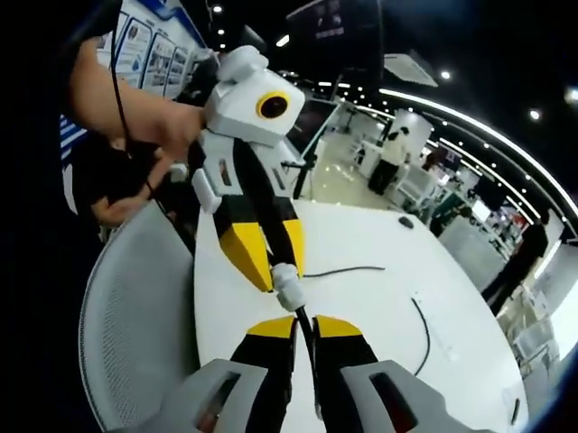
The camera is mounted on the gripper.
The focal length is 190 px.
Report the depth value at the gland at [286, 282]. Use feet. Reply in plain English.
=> The range from the camera to the gland at [286, 282] is 0.4 feet.
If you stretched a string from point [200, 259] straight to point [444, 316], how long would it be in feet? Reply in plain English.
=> The vector from point [200, 259] to point [444, 316] has a length of 2.5 feet.
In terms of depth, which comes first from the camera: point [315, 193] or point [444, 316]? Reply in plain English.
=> Of point [315, 193] and point [444, 316], the shallower in depth is point [444, 316].
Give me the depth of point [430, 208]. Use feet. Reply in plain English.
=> From where the picture was taken, point [430, 208] is about 8.4 feet away.
